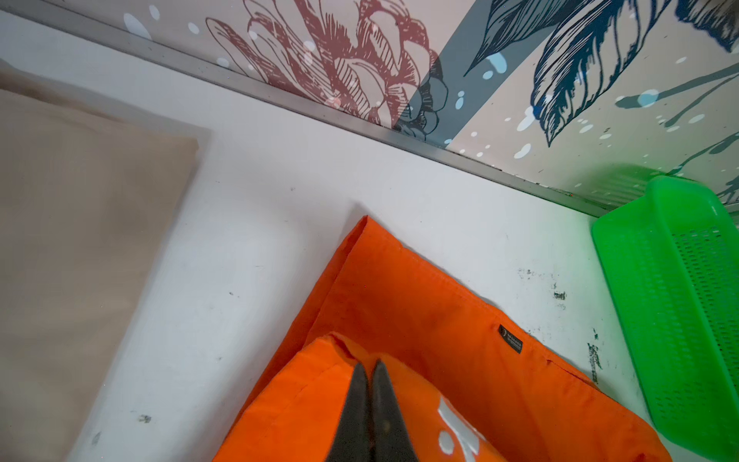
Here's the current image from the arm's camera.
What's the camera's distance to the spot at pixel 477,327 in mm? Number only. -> 289
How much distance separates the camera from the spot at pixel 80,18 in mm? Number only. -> 233
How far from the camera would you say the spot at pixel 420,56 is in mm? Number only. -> 270
